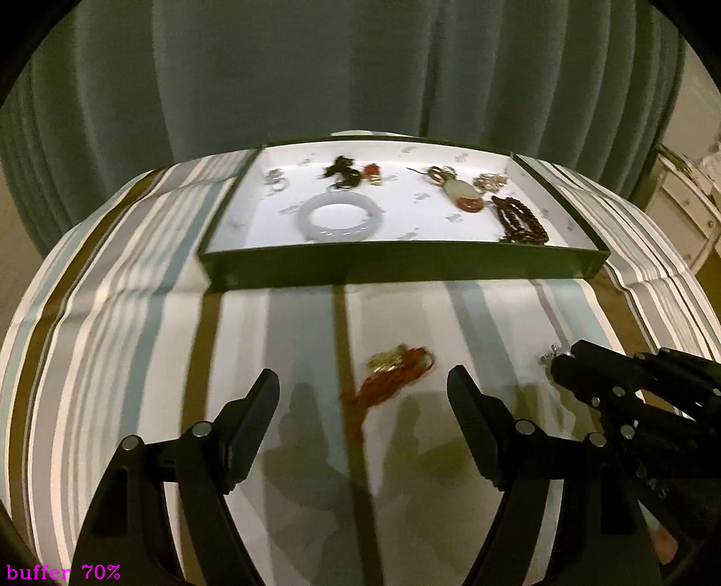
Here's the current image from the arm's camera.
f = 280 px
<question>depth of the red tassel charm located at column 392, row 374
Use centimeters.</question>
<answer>Approx. 13.3 cm</answer>
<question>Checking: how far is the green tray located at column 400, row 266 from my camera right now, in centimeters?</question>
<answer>Approx. 16.9 cm</answer>
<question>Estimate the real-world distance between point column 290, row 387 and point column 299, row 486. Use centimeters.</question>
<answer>Approx. 5.1 cm</answer>
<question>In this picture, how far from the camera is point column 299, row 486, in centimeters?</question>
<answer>Approx. 10.4 cm</answer>
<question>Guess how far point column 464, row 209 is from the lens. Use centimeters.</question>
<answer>Approx. 24.5 cm</answer>
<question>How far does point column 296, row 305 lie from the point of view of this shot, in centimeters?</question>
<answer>Approx. 16.8 cm</answer>
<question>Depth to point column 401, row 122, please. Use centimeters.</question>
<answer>Approx. 58.1 cm</answer>
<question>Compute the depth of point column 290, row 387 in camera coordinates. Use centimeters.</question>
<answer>Approx. 13.5 cm</answer>
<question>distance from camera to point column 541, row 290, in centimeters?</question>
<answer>Approx. 18.3 cm</answer>
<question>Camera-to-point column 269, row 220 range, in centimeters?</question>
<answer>Approx. 22.6 cm</answer>
